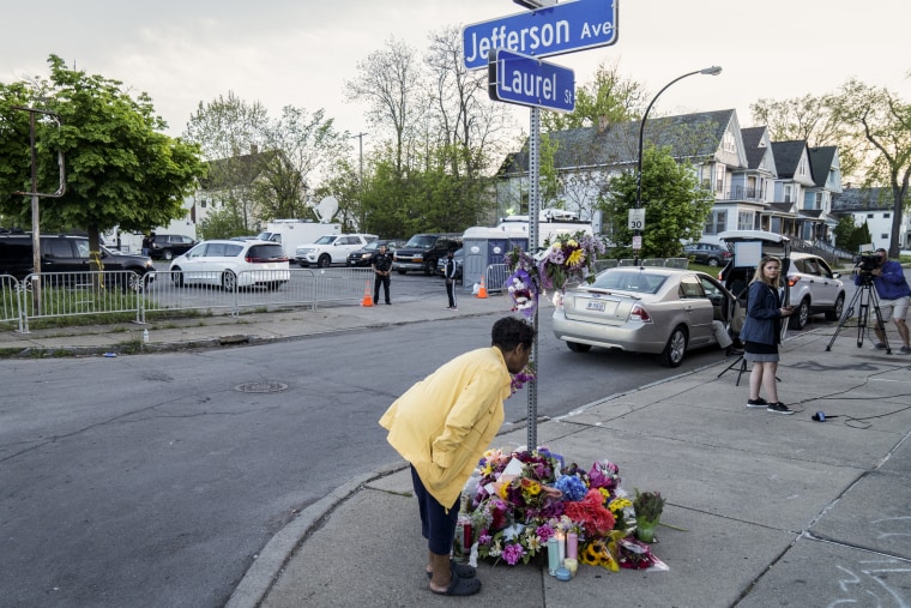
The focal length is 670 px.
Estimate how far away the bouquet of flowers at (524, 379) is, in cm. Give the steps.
Edges: (510, 389), (535, 367)
Actual size ≈ 19.7 cm
Apparent size = √((535 − 510)² + (389 − 367)²) = 33 px
Distance from the camera = focal length × actual size / apparent size = 670 × 19.7 / 33 = 400.0 cm
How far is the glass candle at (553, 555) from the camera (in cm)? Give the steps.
Edges: (552, 536), (554, 575)
Actual size ≈ 21.7 cm
Apparent size = √((554 − 552)² + (575 − 536)²) = 39 px
Distance from the camera = focal length × actual size / apparent size = 670 × 21.7 / 39 = 372.8 cm
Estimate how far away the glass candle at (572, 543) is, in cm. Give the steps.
Edges: (572, 531), (571, 558)
Actual size ≈ 15.2 cm
Apparent size = √((572 − 571)² + (558 − 531)²) = 27 px
Distance from the camera = focal length × actual size / apparent size = 670 × 15.2 / 27 = 377.2 cm
